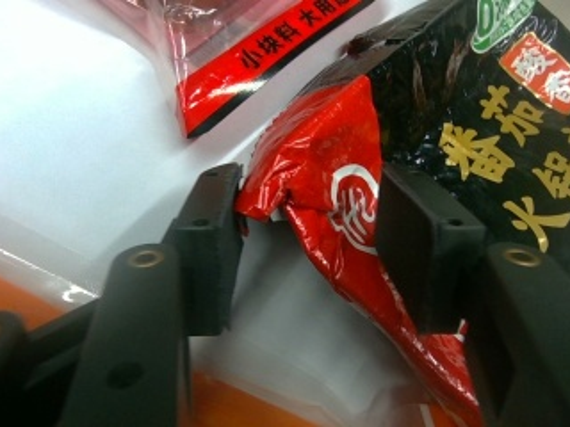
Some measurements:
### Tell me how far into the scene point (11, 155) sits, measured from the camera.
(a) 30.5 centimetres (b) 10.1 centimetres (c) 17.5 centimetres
(b)

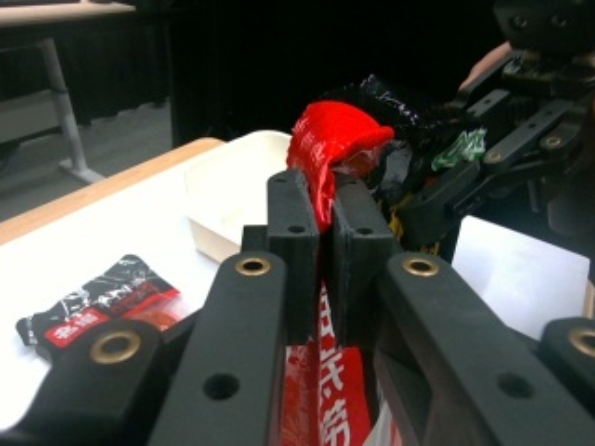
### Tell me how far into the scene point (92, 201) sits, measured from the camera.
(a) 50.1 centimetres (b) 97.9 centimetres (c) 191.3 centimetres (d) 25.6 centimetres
(a)

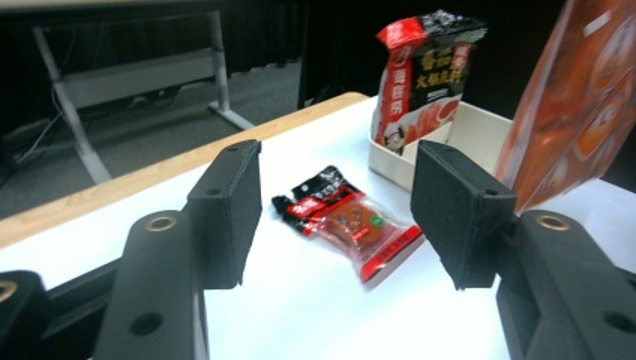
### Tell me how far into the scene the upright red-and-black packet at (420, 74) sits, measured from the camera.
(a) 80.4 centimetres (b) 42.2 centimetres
(b)

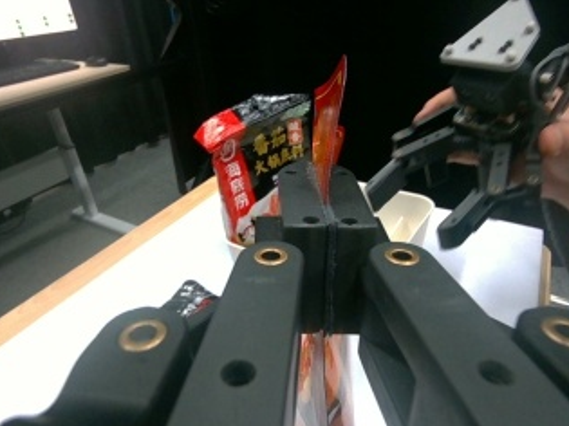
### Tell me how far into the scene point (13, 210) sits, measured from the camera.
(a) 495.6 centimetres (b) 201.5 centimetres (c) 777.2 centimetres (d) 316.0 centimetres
(b)

